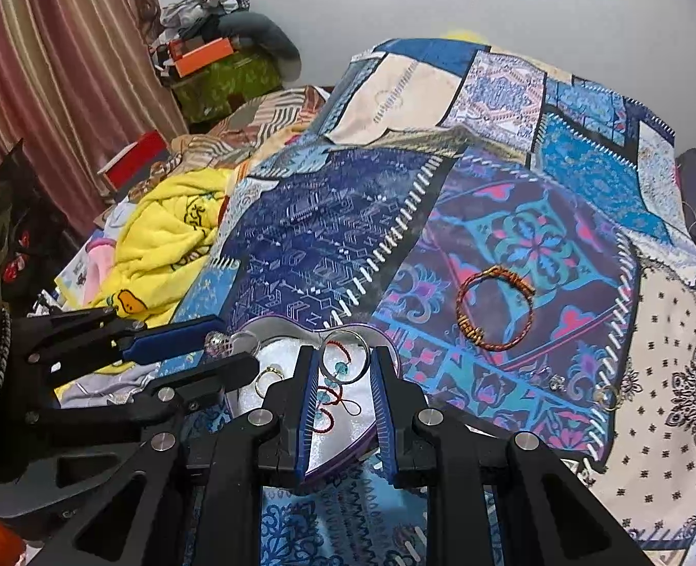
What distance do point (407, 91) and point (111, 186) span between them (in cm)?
105.2

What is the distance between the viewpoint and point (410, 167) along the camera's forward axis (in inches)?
11.12

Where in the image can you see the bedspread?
(308, 237)

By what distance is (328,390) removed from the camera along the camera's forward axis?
161 millimetres

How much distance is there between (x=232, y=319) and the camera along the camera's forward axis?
0.260 m

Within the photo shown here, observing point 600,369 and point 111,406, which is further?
point 600,369

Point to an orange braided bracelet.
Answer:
(496, 308)

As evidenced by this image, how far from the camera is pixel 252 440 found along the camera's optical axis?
0.227 ft

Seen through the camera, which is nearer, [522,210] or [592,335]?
[592,335]

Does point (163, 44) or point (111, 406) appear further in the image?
point (163, 44)

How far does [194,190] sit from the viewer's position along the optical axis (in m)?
0.474

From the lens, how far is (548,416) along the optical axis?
16.1 centimetres

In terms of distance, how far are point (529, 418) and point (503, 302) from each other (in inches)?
3.29

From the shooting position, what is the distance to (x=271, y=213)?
303mm

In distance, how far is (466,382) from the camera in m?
0.182

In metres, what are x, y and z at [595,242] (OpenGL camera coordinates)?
(0.214, 0.034, -0.210)

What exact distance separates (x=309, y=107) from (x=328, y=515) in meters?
1.008

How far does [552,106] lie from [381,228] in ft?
1.626

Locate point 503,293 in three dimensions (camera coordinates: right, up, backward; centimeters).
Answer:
(11.2, -0.8, -21.1)

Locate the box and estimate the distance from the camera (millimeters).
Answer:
(344, 445), 135 millimeters
